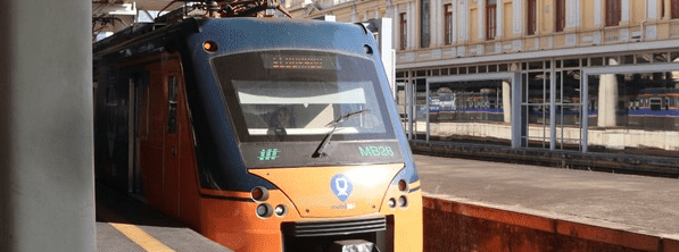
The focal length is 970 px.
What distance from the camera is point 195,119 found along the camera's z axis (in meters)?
8.55

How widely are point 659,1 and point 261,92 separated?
2722 centimetres

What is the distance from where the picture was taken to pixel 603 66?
24.3 m

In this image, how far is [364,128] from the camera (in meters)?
8.73

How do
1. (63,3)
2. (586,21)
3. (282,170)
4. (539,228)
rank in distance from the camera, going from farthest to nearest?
(586,21)
(539,228)
(282,170)
(63,3)

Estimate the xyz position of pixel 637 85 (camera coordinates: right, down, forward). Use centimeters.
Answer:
(722, -98, 2321)

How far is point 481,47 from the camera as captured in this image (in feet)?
134

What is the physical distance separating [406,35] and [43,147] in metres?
43.0

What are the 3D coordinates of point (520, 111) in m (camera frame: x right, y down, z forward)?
(5.23, -0.41, 27.88)

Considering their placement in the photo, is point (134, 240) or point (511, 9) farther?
point (511, 9)

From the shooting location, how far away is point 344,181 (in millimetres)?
8355

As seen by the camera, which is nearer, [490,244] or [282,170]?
[282,170]

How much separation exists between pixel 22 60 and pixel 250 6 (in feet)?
23.4

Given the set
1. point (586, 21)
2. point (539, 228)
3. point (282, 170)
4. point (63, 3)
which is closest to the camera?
point (63, 3)

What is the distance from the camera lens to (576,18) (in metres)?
36.2

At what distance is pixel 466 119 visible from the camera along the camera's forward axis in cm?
3005

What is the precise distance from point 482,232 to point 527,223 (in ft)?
3.42

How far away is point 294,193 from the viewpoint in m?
8.22

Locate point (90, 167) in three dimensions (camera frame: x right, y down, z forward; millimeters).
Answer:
(-1072, 180, 4287)

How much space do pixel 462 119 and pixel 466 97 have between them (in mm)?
724

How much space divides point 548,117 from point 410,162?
1892 centimetres

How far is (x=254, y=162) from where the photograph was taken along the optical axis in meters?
8.26

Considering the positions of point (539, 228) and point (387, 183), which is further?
point (539, 228)
